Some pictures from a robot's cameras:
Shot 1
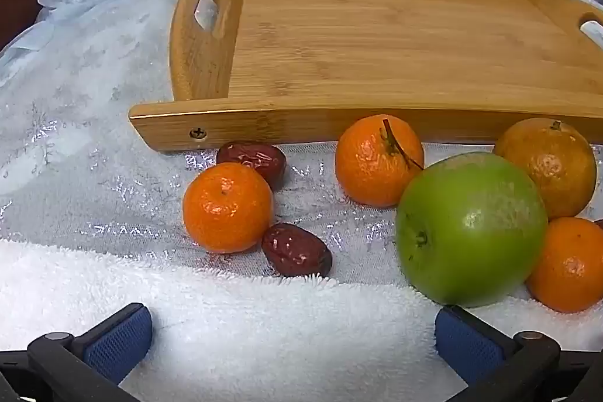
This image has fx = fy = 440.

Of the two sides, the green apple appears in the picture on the right.
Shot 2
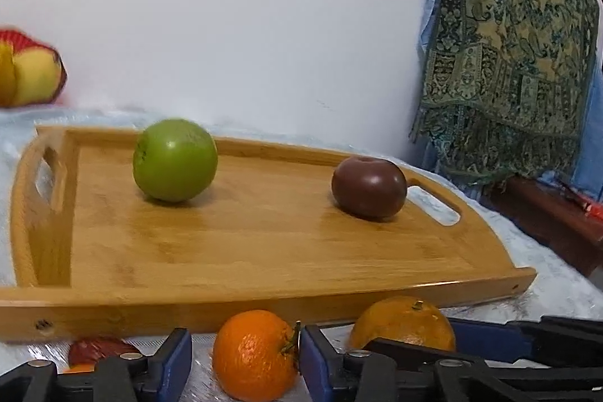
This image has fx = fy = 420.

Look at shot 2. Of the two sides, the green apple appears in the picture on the left.
